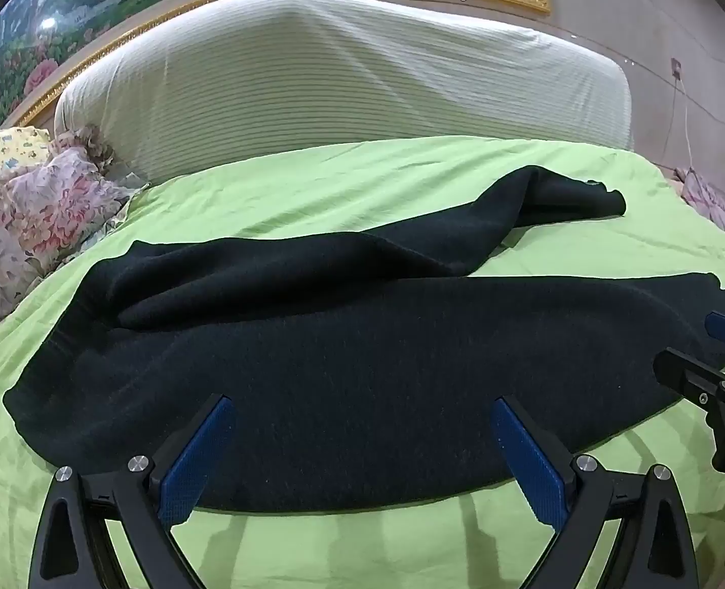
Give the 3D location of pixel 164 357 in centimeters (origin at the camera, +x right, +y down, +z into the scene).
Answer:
(-14.7, 4.5, 19.6)

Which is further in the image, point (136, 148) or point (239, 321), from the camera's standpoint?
point (136, 148)

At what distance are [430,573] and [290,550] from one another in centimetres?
7.0

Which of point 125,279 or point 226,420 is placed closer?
point 226,420

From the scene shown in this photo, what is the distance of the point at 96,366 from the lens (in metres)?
0.191

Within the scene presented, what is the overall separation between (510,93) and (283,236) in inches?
23.04

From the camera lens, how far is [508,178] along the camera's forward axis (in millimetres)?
320

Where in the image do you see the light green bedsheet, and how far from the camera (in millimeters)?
(369, 564), 107 millimeters

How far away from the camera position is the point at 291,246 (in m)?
0.251

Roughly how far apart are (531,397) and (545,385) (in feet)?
0.044

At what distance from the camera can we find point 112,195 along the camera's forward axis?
1.435ft

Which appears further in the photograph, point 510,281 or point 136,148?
point 136,148

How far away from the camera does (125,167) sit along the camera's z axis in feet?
1.548

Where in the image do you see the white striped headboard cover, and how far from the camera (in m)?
(344, 78), 0.473 m

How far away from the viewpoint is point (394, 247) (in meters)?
0.243

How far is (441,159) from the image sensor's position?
0.469 m

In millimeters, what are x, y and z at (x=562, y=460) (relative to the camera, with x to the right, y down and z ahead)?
(56, 46, 65)

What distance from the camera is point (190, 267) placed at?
247 millimetres

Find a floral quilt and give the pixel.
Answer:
(40, 220)

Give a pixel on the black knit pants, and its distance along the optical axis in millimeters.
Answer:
(349,372), 187 millimeters

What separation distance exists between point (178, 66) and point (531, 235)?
696 mm
